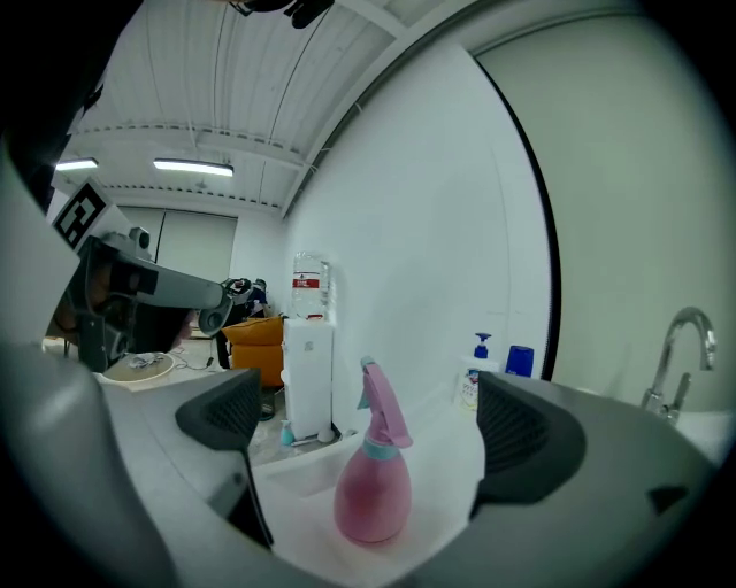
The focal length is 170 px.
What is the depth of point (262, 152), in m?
1.601
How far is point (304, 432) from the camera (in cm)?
92.0
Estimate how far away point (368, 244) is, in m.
0.860
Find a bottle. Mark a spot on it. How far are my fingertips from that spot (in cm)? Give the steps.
Where the fingertips would meet: at (358, 372), depth ~ 10.7 cm
Bottle: at (311, 285), depth ~ 103.8 cm
Ahead = object depth - fingertip depth = 103.8 - 10.7 = 93.1 cm
Right of the fingertips ~ -35.3 cm
Down from the fingertips ~ -8.6 cm
Straight-line distance = sqrt(ahead**2 + right**2 + down**2) = sqrt(93.1**2 + (-35.3)**2 + (-8.6)**2) = 99.9 cm
